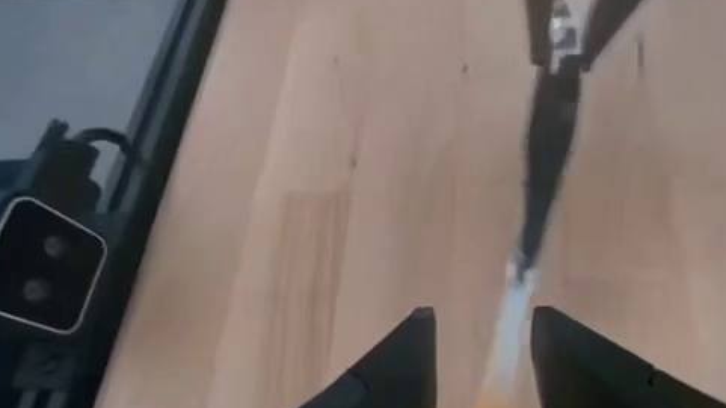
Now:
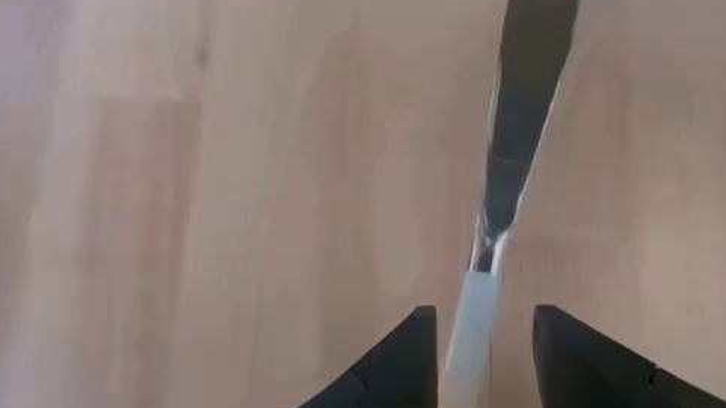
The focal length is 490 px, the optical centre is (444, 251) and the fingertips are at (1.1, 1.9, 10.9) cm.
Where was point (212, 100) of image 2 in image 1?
[358, 189]
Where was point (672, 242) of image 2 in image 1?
[712, 283]
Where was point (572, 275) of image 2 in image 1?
[628, 308]
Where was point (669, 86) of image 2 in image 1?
[697, 169]
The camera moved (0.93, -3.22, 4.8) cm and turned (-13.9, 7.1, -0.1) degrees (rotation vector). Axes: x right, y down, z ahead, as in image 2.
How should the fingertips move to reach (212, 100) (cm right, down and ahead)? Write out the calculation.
Same point in image 1: (358, 189)
Lens distortion: small
Without the rotation = (358, 189) rotated by (13.9, -7.1, 0.1) degrees = (286, 57)
Shift in x = 286 − 212 = 74 px
Pixels from centre = 286 − 444 = -158 px
Depth = (focal length × move right − pixels from centre × move ahead) ÷ shift = (490 × 0.93 − (-158) × 4.8) ÷ 74 = (455.7 − (-758.4)) ÷ 74 = 1214.1 ÷ 74 = 16.4 cm
Right of the camera = (x − centre x) × depth ÷ focal length = (212 − 444) × 16.4 ÷ 490 = -7.8 cm
Down from the camera = (y − centre y) × depth ÷ focal length = (100 − 251) × 16.4 ÷ 490 = -5.1 cm
From the fingertips = (right, down, depth) − fingertips = (-7.8, -5.1, 16.4) − (1.1, 1.9, 10.9) = (-8.9, -7.0, 5.5) cm
Would closing now pinch that exact spot? no
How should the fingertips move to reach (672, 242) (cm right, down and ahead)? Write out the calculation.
Same point in image 1: (712, 283)
Lens distortion: small
Without the rotation = (712, 283) rotated by (13.9, -7.1, 0.1) degrees = (641, 165)
Shift in y = 165 − 242 = -77 px
Pixels from centre = 165 − 251 = -86 px
Depth = (focal length × move down − pixels from centre × move ahead) ÷ shift = (490 × (-3.22) − (-86) × 4.8) ÷ (-77) = (-1577.8 − (-412.8)) ÷ (-77) = -1165 ÷ (-77) = 15.1 cm
Right of the camera = (x − centre x) × depth ÷ focal length = (672 − 444) × 15.1 ÷ 490 = 7.0 cm
Down from the camera = (y − centre y) × depth ÷ focal length = (242 − 251) × 15.1 ÷ 490 = -0.3 cm
From the fingertips = (right, down, depth) − fingertips = (7.0, -0.3, 15.1) − (1.1, 1.9, 10.9) = (5.9, -2.2, 4.2) cm
Would closing now pinch that exact spot? no
